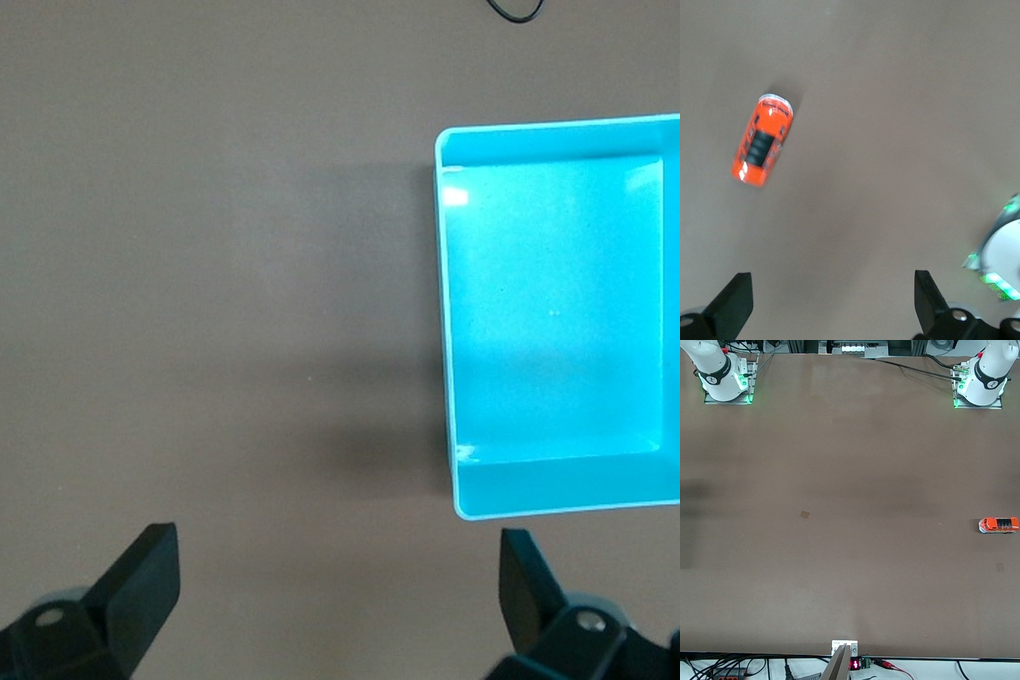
Measured from the camera, point <652, 422> is 54 cm away.
Between point <284, 621> and point <422, 23>, the one that lies farther from the camera is point <284, 621>.
For point <285, 437> versus point <588, 612>, closer to the camera is point <588, 612>.
The additional distance from the camera to point <156, 24>, beyond point <541, 597>, is 41 cm.
